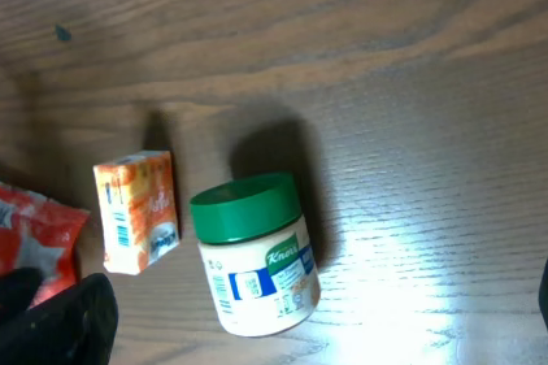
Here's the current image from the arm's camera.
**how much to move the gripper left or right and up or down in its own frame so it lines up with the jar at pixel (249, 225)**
left: 37 mm, down: 63 mm

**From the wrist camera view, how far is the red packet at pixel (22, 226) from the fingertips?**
approx 341 mm

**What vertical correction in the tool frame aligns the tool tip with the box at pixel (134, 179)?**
down: 62 mm

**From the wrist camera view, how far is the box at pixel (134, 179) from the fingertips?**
approx 216 mm

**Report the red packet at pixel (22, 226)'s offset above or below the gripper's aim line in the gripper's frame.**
down: 127 mm

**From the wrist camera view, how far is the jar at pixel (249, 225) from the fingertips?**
approx 141 mm

